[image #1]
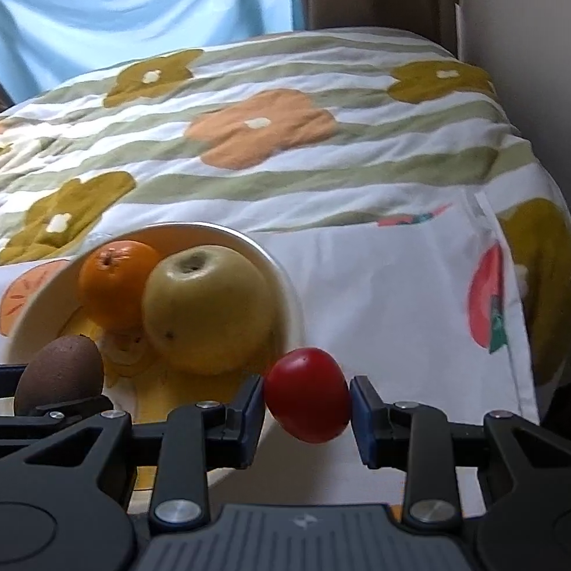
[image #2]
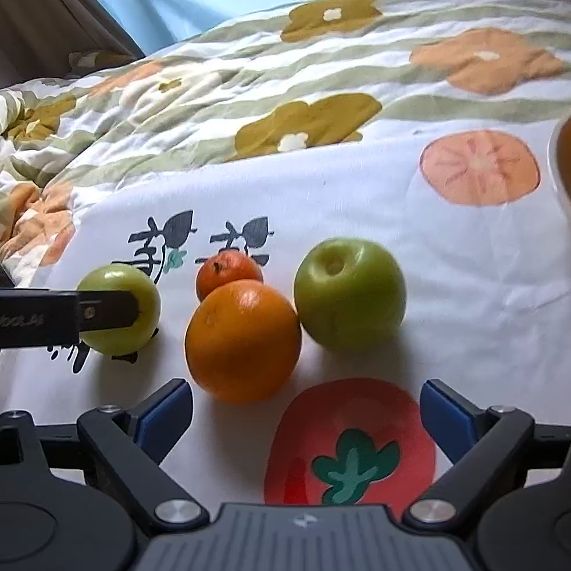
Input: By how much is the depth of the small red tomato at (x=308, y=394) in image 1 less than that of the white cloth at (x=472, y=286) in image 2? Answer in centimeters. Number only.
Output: 8.6
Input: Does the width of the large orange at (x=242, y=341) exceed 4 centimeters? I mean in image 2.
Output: yes
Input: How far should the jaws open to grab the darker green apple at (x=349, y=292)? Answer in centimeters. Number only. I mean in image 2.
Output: 5.1
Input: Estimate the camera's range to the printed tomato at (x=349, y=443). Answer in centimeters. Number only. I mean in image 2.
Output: 18.5
